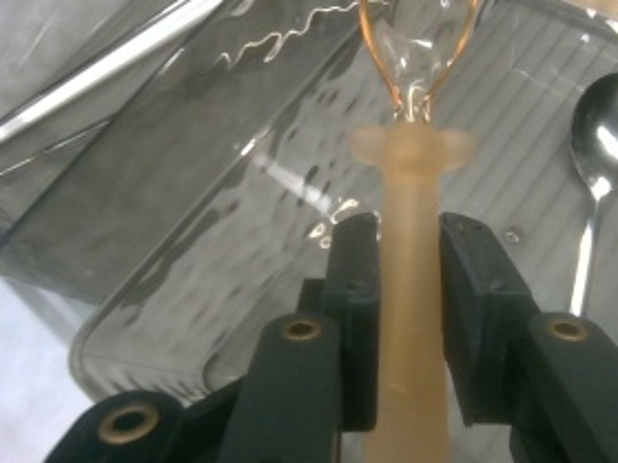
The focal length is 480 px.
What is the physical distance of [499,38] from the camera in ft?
0.77

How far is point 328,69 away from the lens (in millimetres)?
165

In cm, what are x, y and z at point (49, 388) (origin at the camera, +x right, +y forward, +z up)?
(-11.4, 23.0, -7.0)

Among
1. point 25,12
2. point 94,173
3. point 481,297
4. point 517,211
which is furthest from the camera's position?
point 25,12

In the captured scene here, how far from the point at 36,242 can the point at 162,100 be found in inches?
2.57

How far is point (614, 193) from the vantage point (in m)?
0.19

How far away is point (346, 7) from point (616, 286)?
0.582ft

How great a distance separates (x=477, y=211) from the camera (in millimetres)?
206

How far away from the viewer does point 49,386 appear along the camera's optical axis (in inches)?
9.08

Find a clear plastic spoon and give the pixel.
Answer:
(408, 176)

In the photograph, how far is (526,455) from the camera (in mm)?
66

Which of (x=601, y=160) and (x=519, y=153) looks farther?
(x=519, y=153)

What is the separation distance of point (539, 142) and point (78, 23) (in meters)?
0.27

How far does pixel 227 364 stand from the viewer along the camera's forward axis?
0.21 meters

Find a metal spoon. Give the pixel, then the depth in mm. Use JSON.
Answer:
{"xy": [614, 120], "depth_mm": 184}

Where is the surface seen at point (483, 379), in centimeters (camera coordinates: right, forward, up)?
(2.7, 7.1, -2.3)

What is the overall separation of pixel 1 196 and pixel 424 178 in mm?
267

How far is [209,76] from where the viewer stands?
0.19 meters

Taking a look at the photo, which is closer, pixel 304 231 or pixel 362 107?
pixel 362 107
